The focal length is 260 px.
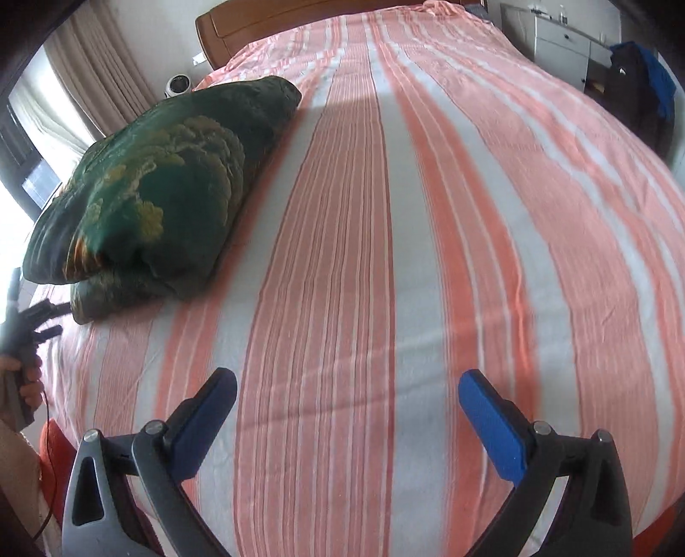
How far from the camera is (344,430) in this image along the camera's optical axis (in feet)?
0.396

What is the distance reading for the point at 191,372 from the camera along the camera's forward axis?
153mm

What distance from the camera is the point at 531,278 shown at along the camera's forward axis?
0.138 meters

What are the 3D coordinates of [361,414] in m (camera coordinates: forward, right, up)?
(0.123, 0.007, -0.060)

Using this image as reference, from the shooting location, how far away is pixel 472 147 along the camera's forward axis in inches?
8.20

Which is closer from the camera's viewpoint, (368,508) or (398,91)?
(368,508)

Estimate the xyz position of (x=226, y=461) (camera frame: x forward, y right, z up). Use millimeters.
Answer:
(121, -71, -98)

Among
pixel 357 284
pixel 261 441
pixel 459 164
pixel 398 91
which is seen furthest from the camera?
pixel 398 91

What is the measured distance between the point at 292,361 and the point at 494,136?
11.47 inches

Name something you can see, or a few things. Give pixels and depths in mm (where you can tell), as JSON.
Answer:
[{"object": "wooden headboard", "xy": [240, 25]}, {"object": "bed", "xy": [427, 214], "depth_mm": 176}, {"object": "white cabinet", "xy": [561, 43]}]

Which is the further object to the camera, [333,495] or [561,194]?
[561,194]

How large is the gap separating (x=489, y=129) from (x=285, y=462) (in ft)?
1.159

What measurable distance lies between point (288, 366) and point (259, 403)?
0.028 m

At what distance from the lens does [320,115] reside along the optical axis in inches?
12.02

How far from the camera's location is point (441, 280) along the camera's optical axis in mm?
150

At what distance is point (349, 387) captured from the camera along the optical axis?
132 mm

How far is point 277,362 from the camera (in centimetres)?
14.6

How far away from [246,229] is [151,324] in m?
0.120
